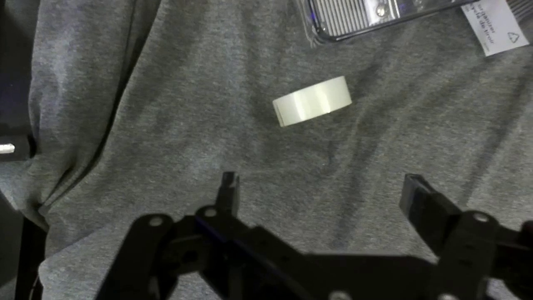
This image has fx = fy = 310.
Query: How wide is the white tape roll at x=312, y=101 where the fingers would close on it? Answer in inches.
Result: 0.8 inches
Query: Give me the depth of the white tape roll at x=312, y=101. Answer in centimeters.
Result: 21.0 centimeters
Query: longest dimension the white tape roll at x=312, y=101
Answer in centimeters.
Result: 5.5 centimeters
